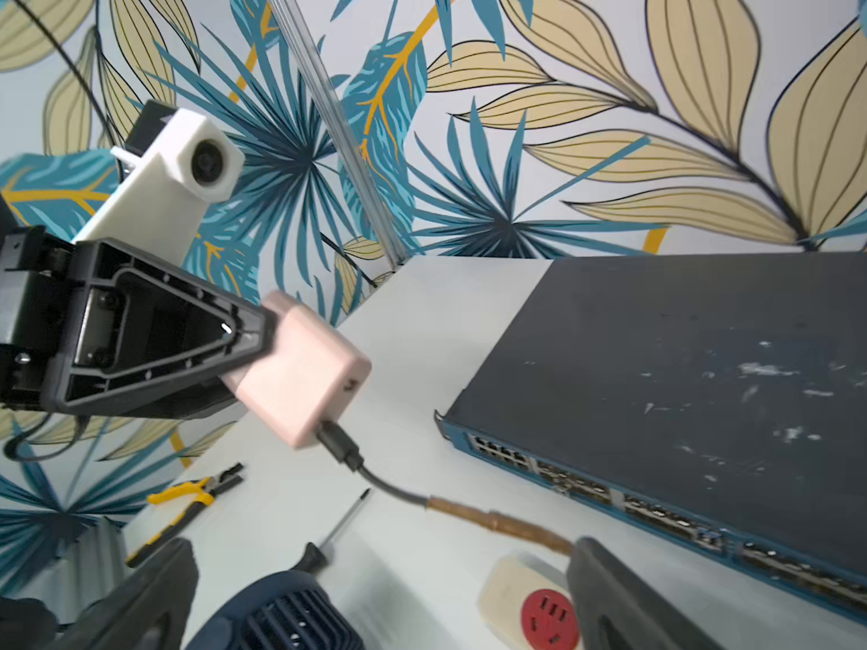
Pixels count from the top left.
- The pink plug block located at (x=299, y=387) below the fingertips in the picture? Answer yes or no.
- No.
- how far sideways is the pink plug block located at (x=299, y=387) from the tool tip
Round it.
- It comes to 3 centimeters to the left.
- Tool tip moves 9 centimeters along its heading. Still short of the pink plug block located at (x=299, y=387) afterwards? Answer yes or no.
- no
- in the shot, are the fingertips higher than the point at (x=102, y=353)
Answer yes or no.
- No.
